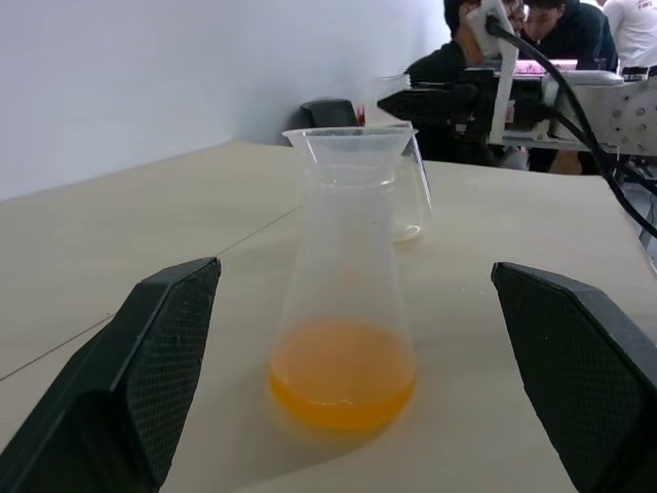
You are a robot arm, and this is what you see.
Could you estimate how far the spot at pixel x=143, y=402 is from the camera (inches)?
approx. 2.4in
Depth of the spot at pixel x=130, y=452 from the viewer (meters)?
approx. 0.062m
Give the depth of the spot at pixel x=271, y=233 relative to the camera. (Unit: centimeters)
approx. 45.4cm
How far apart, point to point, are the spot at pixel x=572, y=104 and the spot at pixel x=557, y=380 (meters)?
approx. 0.259m
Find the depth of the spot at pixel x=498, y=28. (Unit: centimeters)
approx. 26.9cm
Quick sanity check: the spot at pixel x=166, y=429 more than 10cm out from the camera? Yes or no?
no
